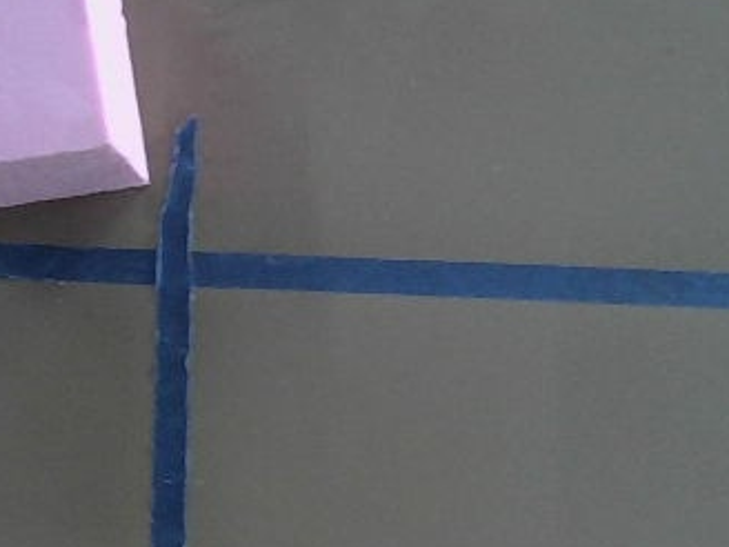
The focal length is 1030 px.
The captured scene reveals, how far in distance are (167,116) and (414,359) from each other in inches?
3.68

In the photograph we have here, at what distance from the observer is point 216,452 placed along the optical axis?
0.274m

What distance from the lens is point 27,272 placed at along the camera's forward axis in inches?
10.71

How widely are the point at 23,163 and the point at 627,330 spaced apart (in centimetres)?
16.3

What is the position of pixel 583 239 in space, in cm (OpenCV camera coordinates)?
(5.8, -0.9, 28.6)

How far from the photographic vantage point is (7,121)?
8.55 inches

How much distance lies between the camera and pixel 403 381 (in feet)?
0.917

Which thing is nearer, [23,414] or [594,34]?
[23,414]

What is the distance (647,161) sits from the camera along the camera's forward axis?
289 millimetres

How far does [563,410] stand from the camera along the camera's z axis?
0.927 ft

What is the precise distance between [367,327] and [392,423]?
0.087 ft

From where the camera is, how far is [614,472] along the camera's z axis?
0.927ft

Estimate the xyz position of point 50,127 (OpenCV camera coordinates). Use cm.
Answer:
(-6.7, -3.1, 21.8)

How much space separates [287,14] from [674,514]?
0.170 metres

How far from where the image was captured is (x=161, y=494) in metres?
0.271

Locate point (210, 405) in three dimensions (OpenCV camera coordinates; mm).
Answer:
(-41, 36, 274)

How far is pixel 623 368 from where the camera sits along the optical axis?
0.935 feet

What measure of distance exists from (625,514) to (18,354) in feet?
0.553

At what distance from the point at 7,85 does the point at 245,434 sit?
111 mm
